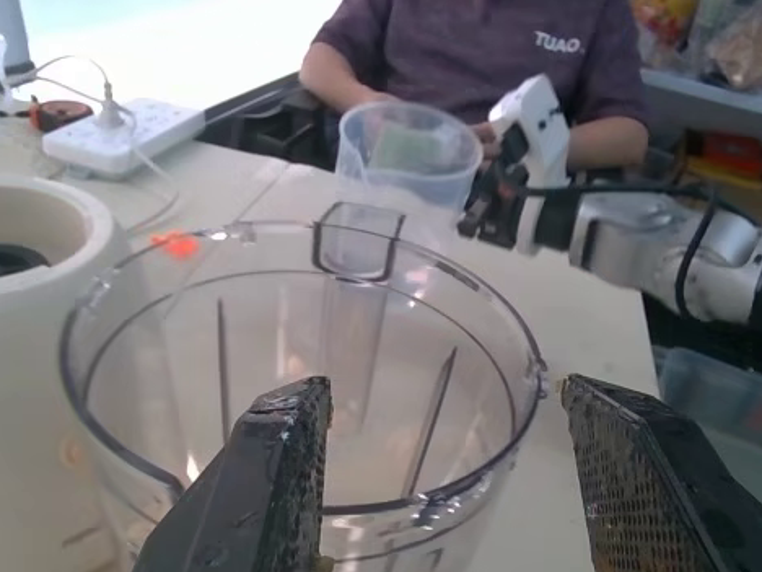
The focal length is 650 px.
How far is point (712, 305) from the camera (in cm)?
38.8
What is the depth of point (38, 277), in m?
0.234
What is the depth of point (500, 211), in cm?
43.7
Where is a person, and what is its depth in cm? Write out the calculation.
Location: (503, 28)
Opposite edges: (321, 26), (640, 72)
Size in pixels = √((640 - 321)² + (72 - 26)²) = 322 px
Real size ≈ 53.3 cm
Distance from the camera = focal length · real size / size in pixels = 650 · 53.3 / 322 = 107.6 cm
